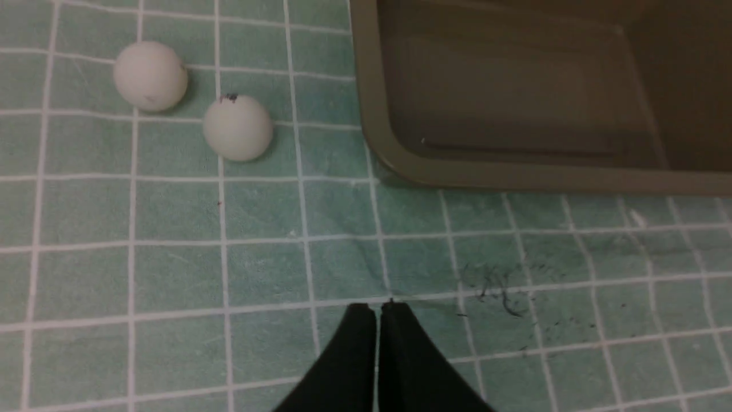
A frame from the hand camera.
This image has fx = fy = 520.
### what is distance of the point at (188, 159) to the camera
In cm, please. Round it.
31cm

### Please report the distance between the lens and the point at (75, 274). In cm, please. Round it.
27cm

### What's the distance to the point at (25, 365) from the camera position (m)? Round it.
0.25m

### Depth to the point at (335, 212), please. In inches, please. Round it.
13in

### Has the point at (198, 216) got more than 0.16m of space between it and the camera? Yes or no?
yes

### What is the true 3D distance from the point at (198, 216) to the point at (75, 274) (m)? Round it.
0.07m

